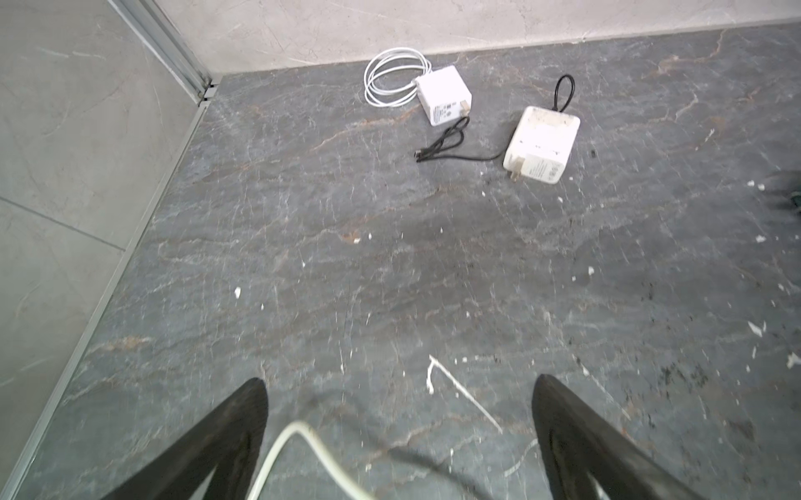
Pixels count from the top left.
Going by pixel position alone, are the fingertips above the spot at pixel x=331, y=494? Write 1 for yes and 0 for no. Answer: 1
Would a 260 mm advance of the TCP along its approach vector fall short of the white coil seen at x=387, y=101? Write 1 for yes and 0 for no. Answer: 1
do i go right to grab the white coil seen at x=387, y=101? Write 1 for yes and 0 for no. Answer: 0
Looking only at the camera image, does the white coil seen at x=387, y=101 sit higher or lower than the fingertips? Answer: higher
